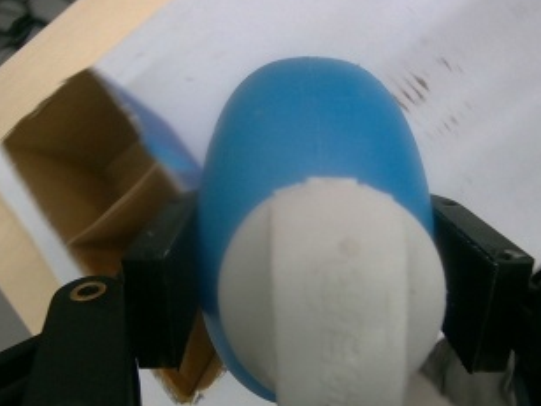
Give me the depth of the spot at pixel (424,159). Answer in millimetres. 424 millimetres
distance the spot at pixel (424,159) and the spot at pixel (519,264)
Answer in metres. 0.381 metres
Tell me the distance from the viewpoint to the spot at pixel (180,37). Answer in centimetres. 45.2 centimetres
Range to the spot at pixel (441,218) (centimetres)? 8.7 centimetres
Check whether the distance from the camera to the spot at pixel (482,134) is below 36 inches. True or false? true
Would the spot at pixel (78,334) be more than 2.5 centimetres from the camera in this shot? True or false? true
